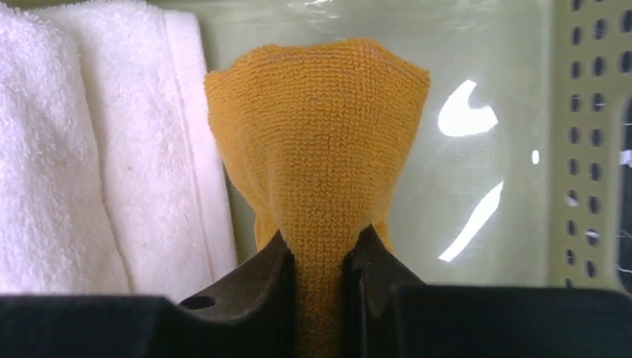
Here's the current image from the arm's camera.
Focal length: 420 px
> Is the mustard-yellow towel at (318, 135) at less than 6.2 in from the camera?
Yes
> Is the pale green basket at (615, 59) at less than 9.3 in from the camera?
Yes
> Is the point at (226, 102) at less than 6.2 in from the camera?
Yes
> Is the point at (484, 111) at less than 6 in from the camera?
No
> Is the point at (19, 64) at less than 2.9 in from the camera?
No
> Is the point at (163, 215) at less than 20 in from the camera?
Yes
